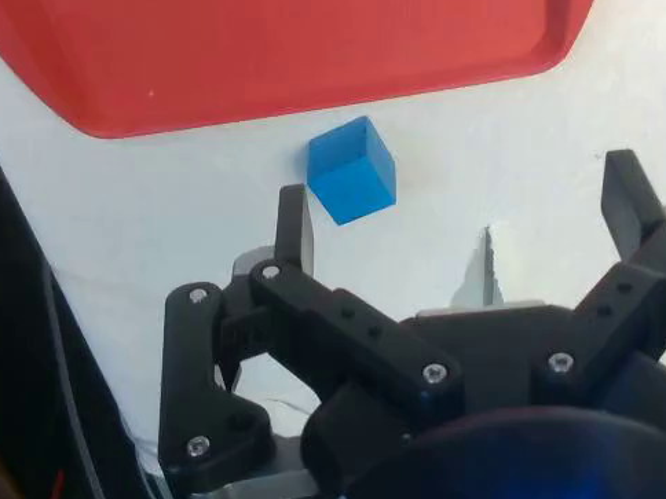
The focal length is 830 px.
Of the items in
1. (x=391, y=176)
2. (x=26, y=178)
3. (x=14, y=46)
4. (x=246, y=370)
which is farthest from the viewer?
(x=246, y=370)

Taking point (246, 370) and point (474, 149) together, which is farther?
point (246, 370)

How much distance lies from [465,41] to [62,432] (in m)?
0.933

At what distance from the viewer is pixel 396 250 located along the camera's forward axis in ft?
2.329

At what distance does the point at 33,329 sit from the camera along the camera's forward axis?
1.403 m

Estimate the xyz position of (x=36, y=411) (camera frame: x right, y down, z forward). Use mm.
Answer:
(-457, 251, 1288)

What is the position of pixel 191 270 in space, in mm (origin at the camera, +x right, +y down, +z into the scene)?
(-124, 18, 736)

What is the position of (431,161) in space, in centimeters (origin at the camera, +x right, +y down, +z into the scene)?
(7.5, -6.7, 64.4)

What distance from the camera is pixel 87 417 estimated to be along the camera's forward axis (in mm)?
1249

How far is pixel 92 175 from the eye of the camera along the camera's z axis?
667 mm

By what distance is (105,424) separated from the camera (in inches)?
48.49

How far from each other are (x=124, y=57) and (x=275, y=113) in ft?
0.360

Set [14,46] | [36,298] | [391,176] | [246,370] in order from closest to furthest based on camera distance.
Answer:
[14,46] → [391,176] → [246,370] → [36,298]

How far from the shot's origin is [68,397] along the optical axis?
0.744 meters

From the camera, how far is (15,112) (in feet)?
2.059

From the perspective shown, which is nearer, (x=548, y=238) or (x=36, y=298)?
(x=548, y=238)

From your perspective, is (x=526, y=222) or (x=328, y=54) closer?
(x=328, y=54)

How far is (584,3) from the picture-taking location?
1.725ft

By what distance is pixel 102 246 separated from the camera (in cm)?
72.1

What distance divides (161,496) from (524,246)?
23.40 inches

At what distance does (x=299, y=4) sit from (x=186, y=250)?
9.88 inches

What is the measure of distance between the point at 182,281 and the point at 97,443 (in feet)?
1.898

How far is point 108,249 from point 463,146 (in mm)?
314
